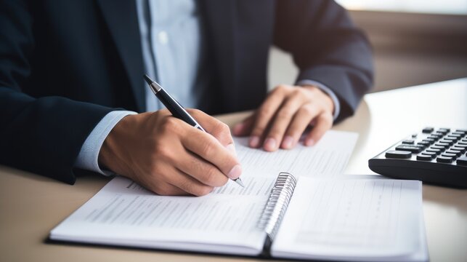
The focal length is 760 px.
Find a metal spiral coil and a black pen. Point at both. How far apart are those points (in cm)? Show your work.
Metal spiral coil: at (277, 204), depth ≈ 68.2 cm
Black pen: at (176, 108), depth ≈ 74.4 cm
Gap in the image plane ≈ 12.9 cm
Depth gap = 74.4 - 68.2 = 6.2 cm
Distance = √(gap in the image plane² + depth gap²) = √(12.9² + 6.2²) = 14.3 cm
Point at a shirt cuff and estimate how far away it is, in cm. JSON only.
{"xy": [98, 141], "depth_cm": 76.5}
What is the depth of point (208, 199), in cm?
71.8
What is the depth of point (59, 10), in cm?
101.2
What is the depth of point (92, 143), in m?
0.767
